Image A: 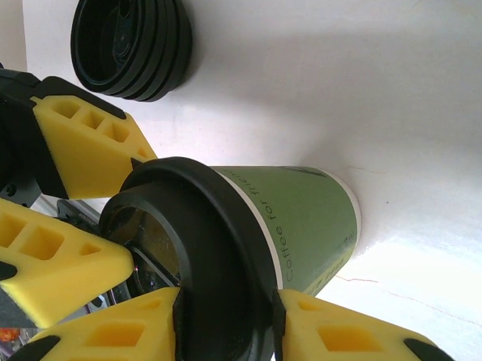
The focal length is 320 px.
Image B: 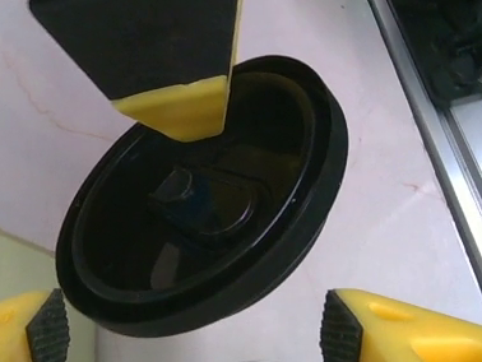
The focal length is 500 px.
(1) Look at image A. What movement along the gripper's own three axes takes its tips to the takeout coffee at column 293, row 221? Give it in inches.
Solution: Head 0.9 inches right, 0.4 inches up and 1.1 inches forward.
